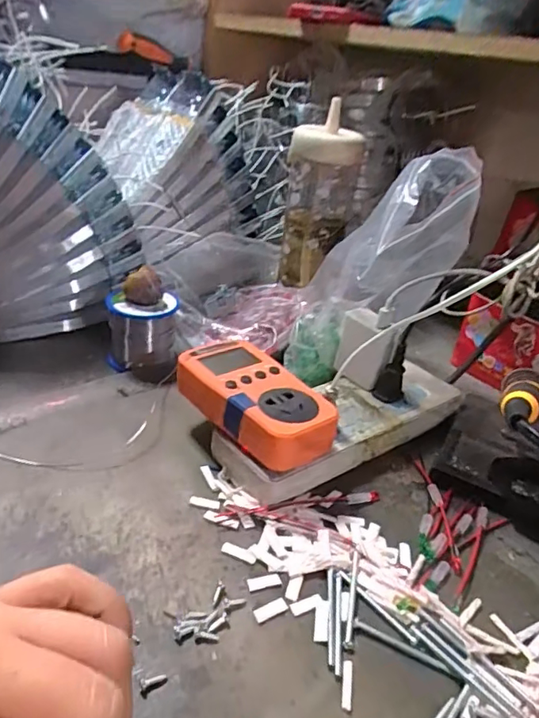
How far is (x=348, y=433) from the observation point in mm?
417

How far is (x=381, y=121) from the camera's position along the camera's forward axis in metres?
0.64

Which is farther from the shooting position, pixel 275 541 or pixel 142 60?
pixel 142 60

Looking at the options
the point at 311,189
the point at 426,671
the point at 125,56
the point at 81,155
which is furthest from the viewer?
the point at 125,56

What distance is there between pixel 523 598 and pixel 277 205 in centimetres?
52.1

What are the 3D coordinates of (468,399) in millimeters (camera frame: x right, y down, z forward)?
(191, 38, 519)

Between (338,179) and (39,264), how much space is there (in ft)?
1.08

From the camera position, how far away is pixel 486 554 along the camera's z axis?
0.37 m

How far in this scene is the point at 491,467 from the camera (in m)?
0.42

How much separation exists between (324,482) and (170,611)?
5.93 inches

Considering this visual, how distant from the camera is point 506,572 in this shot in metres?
0.36

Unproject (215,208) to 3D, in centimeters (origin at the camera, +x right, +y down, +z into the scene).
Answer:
(-6.2, -17.5, 62.9)

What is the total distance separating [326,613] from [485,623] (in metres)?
0.10

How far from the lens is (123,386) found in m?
0.48

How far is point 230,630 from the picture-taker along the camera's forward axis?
298 mm

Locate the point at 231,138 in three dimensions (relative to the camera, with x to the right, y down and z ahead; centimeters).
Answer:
(-4.3, -25.5, 62.6)

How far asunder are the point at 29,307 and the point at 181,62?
41.1 cm

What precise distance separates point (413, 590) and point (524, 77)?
0.60m

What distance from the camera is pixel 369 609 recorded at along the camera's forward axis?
1.046ft

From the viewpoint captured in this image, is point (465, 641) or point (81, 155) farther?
point (81, 155)

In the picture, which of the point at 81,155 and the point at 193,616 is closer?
the point at 193,616

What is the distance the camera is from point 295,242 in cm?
63.1

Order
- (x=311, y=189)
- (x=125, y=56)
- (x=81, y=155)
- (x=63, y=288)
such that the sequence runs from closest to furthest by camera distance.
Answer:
1. (x=81, y=155)
2. (x=63, y=288)
3. (x=311, y=189)
4. (x=125, y=56)
